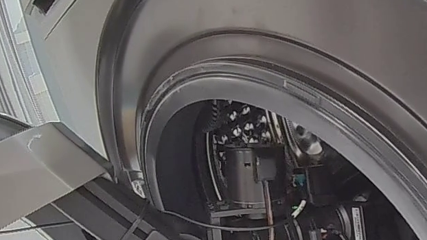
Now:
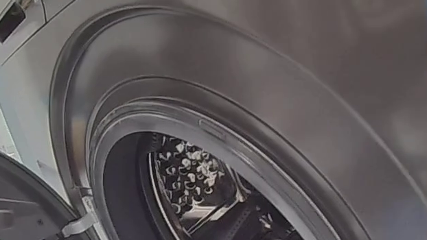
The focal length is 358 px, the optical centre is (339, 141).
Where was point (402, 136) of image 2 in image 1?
out of view
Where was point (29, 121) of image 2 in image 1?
[75, 100]
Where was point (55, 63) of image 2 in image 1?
[103, 26]
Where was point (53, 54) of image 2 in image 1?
[102, 15]
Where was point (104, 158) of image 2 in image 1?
[158, 134]
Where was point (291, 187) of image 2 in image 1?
[405, 167]
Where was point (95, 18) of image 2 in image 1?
out of view
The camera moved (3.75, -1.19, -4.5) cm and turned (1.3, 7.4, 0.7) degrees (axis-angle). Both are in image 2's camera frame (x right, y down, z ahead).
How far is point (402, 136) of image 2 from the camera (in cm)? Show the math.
Same point in image 1: out of view, so can't triangulate
Estimated depth ~ 16.0 cm
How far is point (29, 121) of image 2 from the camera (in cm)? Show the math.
Same point in image 1: (75, 100)
Lens distortion: too large to triangulate
Estimated depth ~ 35.0 cm
